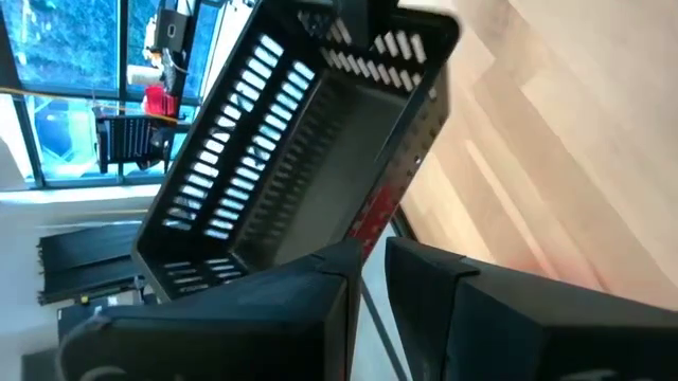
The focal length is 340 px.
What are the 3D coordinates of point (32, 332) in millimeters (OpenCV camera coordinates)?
(-2876, 1297, 3157)

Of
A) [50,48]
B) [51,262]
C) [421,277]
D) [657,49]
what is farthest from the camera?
[51,262]

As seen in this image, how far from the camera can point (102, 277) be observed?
9.617ft

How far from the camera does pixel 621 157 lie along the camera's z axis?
0.320 m

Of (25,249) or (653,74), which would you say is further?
(25,249)

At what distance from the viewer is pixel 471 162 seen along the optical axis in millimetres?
454

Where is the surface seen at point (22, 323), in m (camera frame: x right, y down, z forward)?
(-2.902, 1.183, 3.092)

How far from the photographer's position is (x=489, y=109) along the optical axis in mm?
428

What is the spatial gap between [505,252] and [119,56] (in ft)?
9.966

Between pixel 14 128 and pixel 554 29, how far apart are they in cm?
363.5

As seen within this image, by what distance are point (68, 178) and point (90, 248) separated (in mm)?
672

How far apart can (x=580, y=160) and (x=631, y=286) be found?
0.421ft

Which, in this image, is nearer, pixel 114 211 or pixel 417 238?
pixel 417 238

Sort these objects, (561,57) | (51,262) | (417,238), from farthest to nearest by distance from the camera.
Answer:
(51,262)
(417,238)
(561,57)

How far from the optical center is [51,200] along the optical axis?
295.1cm

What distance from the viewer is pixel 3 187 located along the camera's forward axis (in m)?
2.868

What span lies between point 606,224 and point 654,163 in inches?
2.69

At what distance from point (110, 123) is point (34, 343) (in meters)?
2.697

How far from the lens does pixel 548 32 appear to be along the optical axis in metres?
0.364

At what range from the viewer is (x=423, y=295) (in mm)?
77

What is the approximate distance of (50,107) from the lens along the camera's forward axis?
2678 mm

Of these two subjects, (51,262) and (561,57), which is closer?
(561,57)

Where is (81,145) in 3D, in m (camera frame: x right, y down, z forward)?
(-2.276, -0.419, 2.961)
